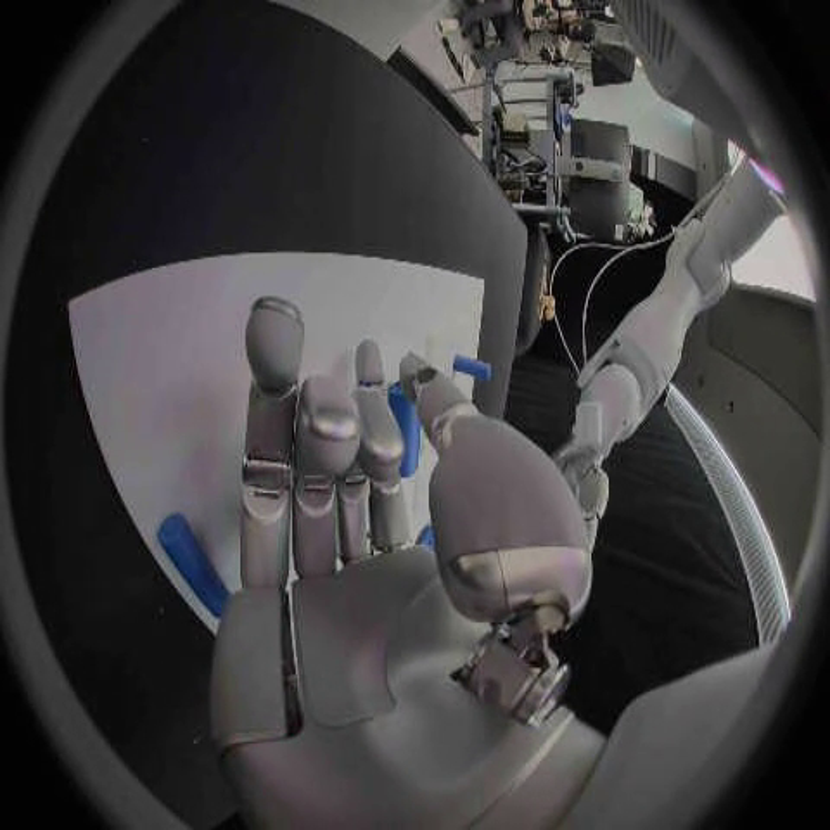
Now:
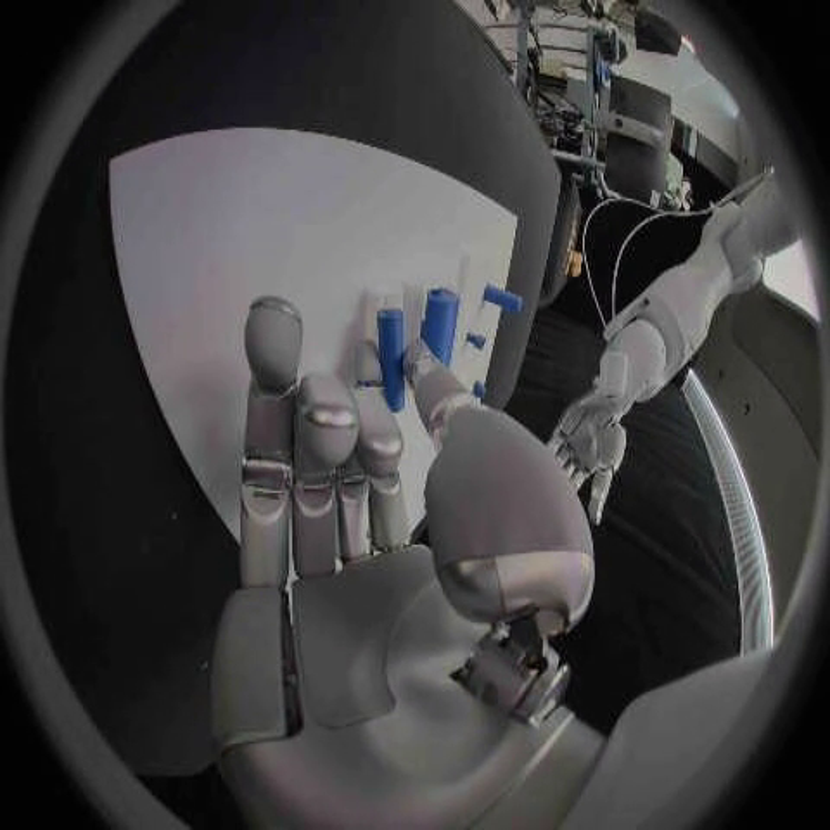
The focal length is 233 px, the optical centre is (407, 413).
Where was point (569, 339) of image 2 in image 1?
[549, 382]
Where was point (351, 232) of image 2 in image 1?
[312, 336]
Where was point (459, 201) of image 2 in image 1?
[422, 282]
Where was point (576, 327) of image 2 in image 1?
[554, 369]
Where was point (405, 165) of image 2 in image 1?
[364, 259]
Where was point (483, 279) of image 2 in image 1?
[452, 350]
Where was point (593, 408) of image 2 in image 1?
[574, 457]
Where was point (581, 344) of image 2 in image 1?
[561, 385]
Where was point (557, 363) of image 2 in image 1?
[538, 408]
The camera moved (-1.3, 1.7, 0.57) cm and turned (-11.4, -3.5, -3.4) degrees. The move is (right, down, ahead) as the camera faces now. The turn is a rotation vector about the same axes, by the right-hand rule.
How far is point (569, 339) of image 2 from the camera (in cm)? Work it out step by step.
Same point in image 1: (549, 382)
Lens distortion: too large to triangulate
Depth by eye ≈ 207.6 cm
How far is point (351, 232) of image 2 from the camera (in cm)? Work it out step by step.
Same point in image 1: (312, 336)
Lens distortion: too large to triangulate
Depth by eye ≈ 10.8 cm
